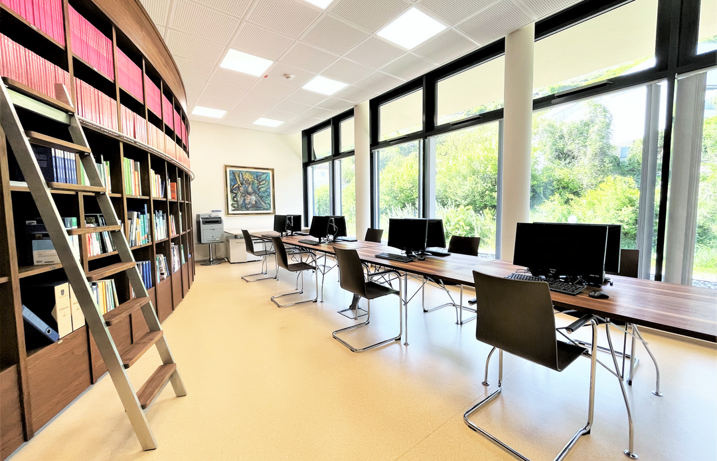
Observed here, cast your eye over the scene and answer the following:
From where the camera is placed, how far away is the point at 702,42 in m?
2.57

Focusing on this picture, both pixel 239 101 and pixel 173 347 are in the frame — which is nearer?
pixel 173 347

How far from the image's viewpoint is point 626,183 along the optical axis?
305 cm

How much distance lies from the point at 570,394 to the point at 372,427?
1.37m

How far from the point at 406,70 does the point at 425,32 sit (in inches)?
37.3

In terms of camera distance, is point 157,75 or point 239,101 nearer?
point 157,75

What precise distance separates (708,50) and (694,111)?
0.50 metres

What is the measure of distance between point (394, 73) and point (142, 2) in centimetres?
314

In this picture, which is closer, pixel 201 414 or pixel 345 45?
pixel 201 414

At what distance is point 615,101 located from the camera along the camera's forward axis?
309 cm

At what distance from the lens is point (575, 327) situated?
138cm

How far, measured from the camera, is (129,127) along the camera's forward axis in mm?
2562

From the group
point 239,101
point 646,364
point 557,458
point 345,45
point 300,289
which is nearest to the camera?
point 557,458

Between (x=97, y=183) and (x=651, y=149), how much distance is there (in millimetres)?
4642

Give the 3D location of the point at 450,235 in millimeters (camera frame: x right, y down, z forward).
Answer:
(1549, 84, 4875)

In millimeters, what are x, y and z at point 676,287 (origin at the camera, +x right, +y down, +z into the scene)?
(2011, 359, 1828)

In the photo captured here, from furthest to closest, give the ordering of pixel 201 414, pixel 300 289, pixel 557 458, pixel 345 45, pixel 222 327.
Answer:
pixel 300 289, pixel 345 45, pixel 222 327, pixel 201 414, pixel 557 458

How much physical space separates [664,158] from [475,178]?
1.99 metres

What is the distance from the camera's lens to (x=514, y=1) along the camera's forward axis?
9.62 feet

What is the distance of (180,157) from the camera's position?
13.4 ft

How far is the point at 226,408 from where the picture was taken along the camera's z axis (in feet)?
5.98

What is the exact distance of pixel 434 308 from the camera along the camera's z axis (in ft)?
11.8

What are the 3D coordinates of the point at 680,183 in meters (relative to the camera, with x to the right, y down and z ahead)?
(3.01, -0.44, 2.71)
